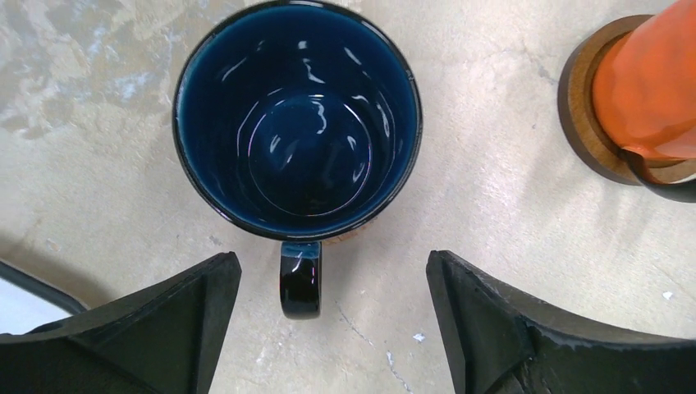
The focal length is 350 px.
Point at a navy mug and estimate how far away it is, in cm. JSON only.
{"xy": [298, 126], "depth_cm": 17.9}
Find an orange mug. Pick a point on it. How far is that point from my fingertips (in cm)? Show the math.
Where the fingertips would meet: pixel (334, 260), depth ≈ 14.8 cm
Orange mug: pixel (643, 82), depth ≈ 18.2 cm
Ahead = object depth − fingertip depth = 18.2 − 14.8 = 3.4 cm
Right of the fingertips ≈ 15.9 cm
Down from the fingertips ≈ -8.6 cm
Straight-line distance = √(ahead² + right² + down²) = √(3.4² + 15.9² + (-8.6)²) = 18.4 cm
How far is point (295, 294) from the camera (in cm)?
12.9
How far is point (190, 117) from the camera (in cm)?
12.7
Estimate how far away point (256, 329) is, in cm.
21.0
